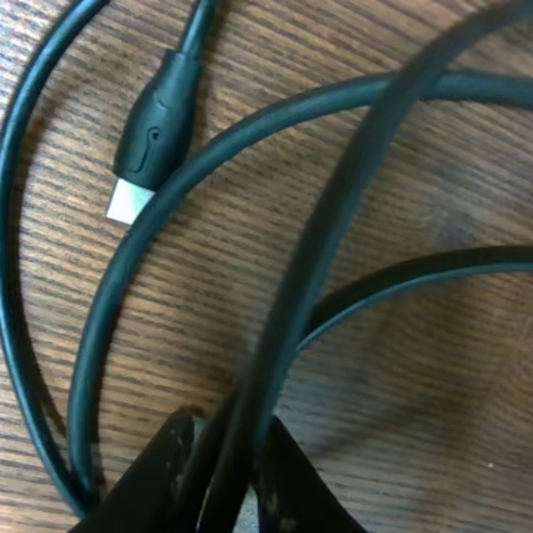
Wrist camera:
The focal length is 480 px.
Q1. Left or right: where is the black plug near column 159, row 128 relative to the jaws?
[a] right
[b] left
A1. [b] left

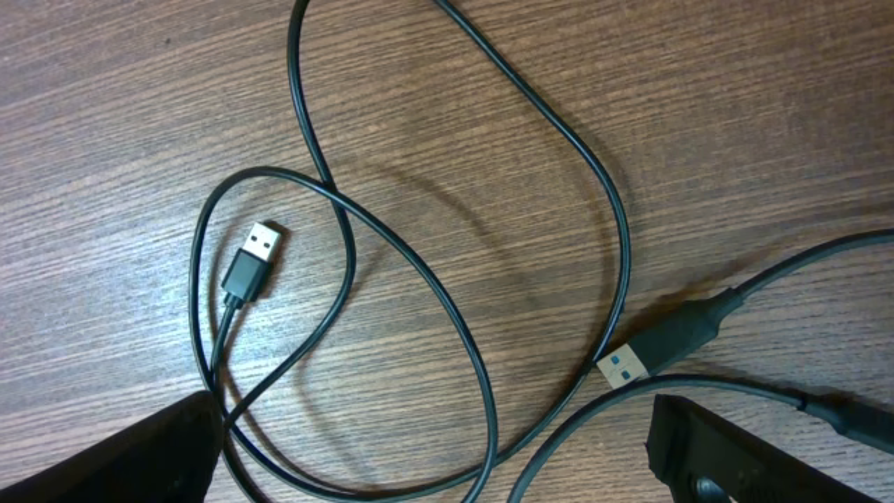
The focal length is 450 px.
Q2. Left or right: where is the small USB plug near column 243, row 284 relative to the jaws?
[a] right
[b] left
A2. [b] left

